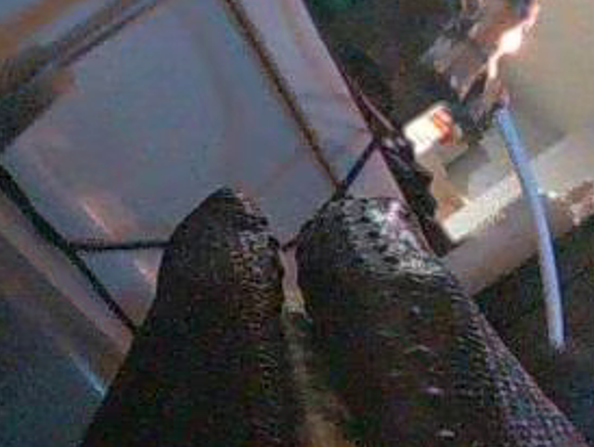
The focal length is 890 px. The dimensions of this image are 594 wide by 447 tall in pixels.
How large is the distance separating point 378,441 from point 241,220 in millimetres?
29

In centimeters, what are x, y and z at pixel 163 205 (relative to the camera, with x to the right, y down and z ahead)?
(-9.6, -1.3, 61.8)

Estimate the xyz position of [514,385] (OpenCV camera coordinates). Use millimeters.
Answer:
(16, 12, 69)

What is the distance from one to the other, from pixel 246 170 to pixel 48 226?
14.7cm

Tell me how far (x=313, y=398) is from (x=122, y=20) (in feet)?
1.280

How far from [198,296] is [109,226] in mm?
546

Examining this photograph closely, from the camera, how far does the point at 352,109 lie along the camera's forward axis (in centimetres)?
62.8

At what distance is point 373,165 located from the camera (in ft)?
2.213

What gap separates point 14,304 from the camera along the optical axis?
0.485 meters

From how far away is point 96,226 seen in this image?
59.9 centimetres

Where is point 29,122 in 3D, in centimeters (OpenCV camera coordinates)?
(-13.7, -5.1, 43.4)

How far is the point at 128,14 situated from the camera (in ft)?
1.418

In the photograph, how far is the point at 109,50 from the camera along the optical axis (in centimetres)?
52.5

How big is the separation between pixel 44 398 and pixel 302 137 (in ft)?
0.825

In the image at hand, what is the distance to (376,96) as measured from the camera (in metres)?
0.681

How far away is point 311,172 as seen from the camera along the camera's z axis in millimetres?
649

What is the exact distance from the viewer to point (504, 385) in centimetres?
6.8
